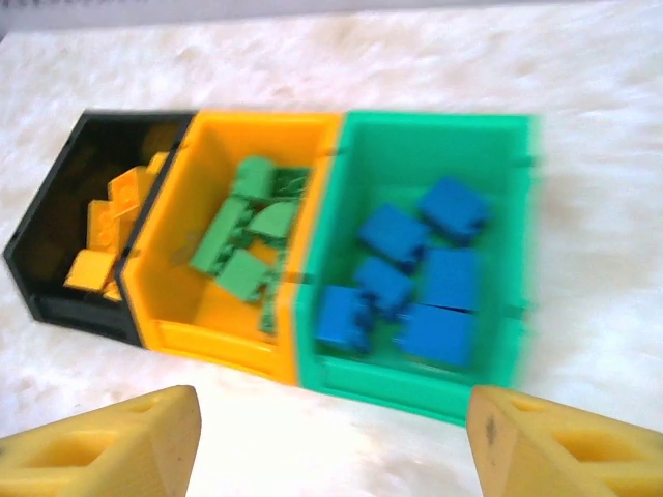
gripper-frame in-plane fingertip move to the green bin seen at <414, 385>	47 mm to the right / 95 mm down
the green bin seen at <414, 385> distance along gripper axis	105 mm
